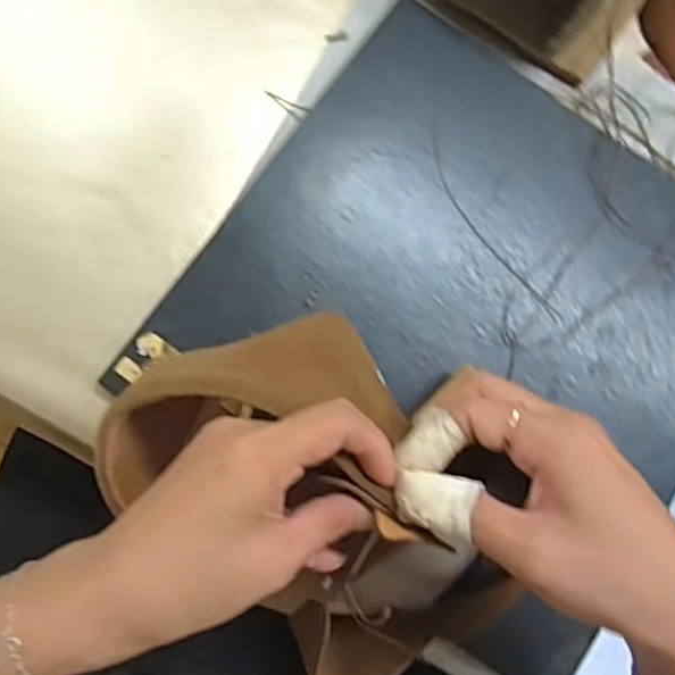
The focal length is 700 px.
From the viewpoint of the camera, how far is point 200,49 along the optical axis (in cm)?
44.9

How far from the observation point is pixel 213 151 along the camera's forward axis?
43.9 cm

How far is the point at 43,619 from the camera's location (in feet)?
0.832

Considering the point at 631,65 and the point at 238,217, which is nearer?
the point at 238,217

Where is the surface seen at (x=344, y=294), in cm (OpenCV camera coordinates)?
(0.3, -2.6, 41.3)

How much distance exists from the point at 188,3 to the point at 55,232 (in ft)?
0.583

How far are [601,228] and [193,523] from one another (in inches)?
12.30

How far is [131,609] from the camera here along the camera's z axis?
24.8 centimetres

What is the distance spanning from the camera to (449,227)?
42.7 centimetres

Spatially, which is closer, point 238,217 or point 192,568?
point 192,568

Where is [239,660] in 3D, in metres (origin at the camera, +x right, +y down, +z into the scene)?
(-0.058, 0.185, 0.416)

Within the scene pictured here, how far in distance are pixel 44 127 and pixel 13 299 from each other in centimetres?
11.2

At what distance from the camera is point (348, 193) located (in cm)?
42.2

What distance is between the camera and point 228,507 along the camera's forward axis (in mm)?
254

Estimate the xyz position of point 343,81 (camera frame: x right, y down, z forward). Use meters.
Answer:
(0.003, -0.163, 0.436)

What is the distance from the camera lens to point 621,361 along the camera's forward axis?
1.410 ft

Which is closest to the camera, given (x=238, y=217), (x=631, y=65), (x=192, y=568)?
(x=192, y=568)

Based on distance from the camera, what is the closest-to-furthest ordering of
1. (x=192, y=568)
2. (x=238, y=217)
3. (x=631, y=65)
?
1. (x=192, y=568)
2. (x=238, y=217)
3. (x=631, y=65)

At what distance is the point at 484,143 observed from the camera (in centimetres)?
43.3

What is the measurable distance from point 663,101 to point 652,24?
5.9 cm

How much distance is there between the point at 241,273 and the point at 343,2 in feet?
0.658

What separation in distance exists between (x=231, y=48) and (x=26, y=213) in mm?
170

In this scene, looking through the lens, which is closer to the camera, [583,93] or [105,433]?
[105,433]
